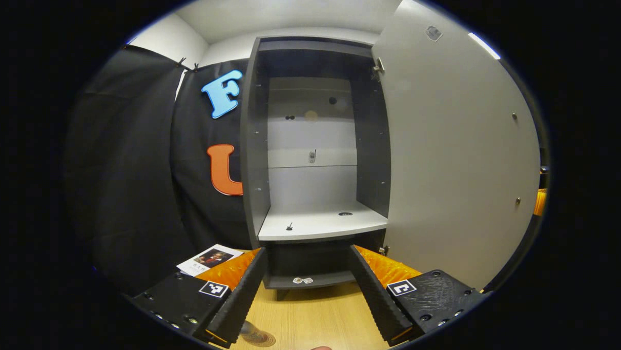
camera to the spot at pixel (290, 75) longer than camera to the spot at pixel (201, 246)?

no

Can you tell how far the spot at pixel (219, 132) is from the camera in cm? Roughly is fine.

73 cm

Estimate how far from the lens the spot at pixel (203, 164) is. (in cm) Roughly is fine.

71 cm

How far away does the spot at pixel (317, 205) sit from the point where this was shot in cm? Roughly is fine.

60 cm

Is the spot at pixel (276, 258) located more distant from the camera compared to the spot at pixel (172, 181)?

no

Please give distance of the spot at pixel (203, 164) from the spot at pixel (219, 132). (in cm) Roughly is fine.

21 cm

